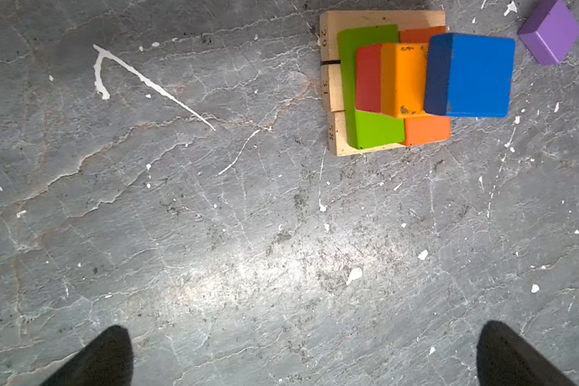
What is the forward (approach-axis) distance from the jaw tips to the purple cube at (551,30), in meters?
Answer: Approximately 0.182 m.
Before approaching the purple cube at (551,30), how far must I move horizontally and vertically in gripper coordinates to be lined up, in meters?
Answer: You'd move 0.164 m to the right and 0.040 m up.
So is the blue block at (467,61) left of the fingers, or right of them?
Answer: Right, I think.
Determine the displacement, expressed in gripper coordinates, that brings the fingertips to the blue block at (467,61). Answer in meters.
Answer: Measured from the fingertips in the end effector's frame, the blue block at (467,61) lies 0.063 m to the right, 0.050 m up and 0.075 m forward.
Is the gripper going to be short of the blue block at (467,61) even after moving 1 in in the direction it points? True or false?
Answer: True.
